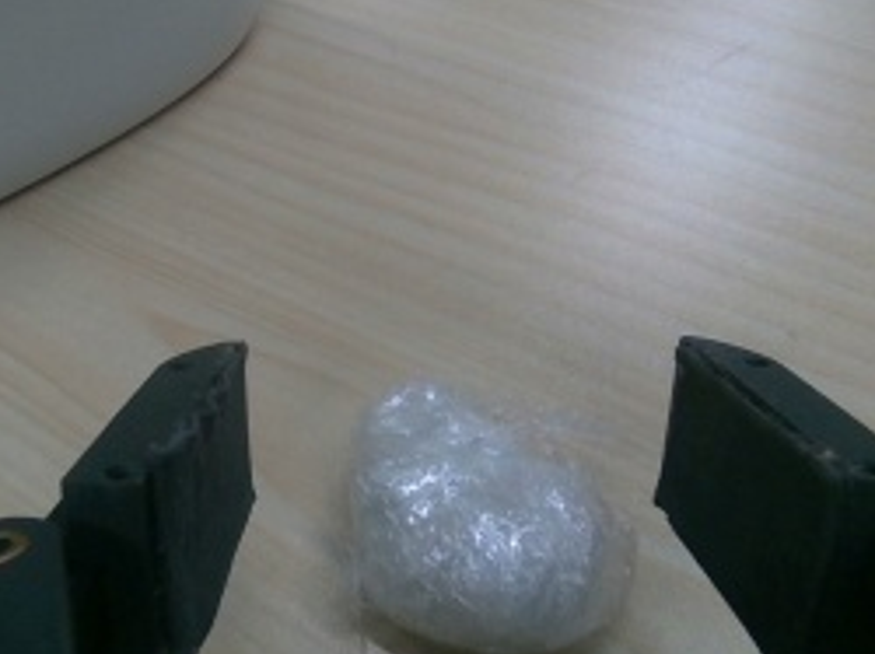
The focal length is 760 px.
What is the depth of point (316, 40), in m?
0.213
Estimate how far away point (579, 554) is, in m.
0.114
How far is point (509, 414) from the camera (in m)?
0.144
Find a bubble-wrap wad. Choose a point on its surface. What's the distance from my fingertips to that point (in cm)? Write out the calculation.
Where the fingertips would meet: at (450, 383), depth ≈ 11.2 cm
Bubble-wrap wad: at (491, 540), depth ≈ 11.4 cm
Forward = object depth − fingertip depth = 11.4 − 11.2 = 0.2 cm
Right of the fingertips ≈ 0.6 cm
Down from the fingertips ≈ 2.4 cm
Straight-line distance = √(forward² + right² + down²) = √(0.2² + 0.6² + 2.4²) = 2.5 cm
